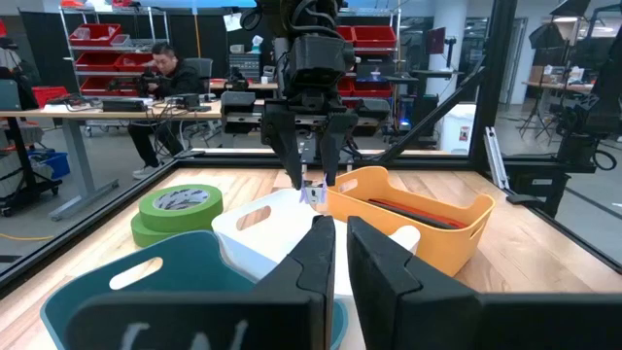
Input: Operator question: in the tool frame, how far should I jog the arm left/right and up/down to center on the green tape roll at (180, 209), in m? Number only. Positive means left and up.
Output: (0.202, -0.140)
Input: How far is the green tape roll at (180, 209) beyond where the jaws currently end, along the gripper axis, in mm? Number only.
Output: 308
